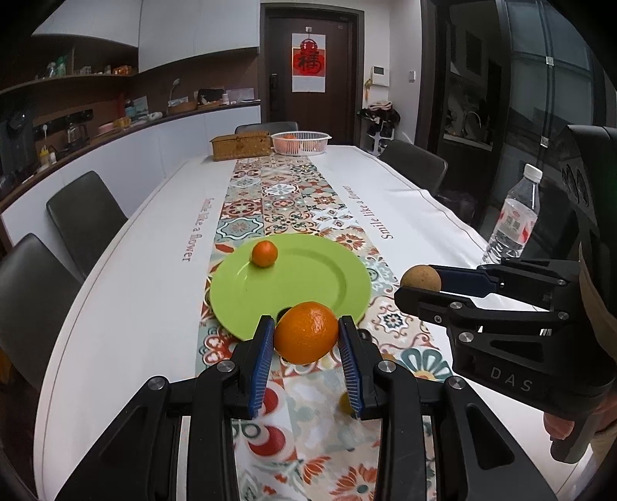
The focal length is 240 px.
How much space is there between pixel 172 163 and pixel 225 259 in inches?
73.25

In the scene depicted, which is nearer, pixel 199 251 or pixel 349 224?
pixel 199 251

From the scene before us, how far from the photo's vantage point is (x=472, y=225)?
4.402 feet

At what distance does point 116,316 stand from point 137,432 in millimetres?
348

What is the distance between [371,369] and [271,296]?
0.256m

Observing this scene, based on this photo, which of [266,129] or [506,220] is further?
[266,129]

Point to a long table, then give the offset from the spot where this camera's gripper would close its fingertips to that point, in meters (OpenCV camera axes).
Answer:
(127, 269), offset (-0.346, -0.019, 0.237)

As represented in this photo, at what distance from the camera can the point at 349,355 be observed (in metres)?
0.086

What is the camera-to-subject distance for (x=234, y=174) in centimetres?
76.4

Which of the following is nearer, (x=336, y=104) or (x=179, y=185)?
(x=179, y=185)

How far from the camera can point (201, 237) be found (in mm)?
447

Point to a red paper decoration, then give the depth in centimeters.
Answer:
[308, 62], 172.2 centimeters

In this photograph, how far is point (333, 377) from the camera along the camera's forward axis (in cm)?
23.4

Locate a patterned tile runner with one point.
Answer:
(285, 192)

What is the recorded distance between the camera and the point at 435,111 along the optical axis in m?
1.461

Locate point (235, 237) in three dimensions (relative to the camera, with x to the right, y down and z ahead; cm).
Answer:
(-13.5, -4.6, 44.4)

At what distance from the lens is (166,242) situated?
1.439 ft

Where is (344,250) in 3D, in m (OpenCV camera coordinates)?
(0.063, -0.018, 0.377)

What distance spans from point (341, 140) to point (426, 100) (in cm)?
108.1

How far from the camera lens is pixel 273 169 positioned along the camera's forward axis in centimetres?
78.1
